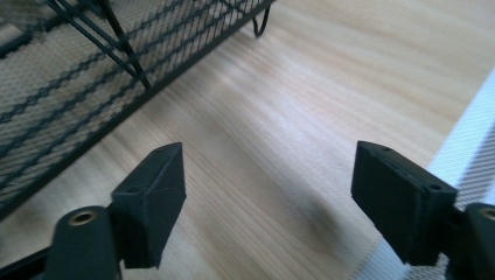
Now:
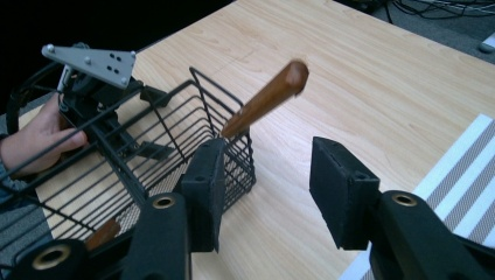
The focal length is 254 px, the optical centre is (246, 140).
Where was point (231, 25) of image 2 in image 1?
out of view
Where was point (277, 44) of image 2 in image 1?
out of view
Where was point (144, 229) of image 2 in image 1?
on the gripper
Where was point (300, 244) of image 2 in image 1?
[364, 100]
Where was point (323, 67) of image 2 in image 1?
out of view
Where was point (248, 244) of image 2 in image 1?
[270, 107]
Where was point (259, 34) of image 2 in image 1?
out of view
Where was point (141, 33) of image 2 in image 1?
out of view
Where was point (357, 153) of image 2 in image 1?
out of view
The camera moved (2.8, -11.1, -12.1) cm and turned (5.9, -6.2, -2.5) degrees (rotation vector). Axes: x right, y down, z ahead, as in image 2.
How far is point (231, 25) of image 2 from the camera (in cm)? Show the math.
In image 1: out of view, so can't triangulate
Depth by eye ≈ 49.0 cm
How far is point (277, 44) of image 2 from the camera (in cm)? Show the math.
In image 1: out of view, so can't triangulate
Depth by eye ≈ 44.3 cm
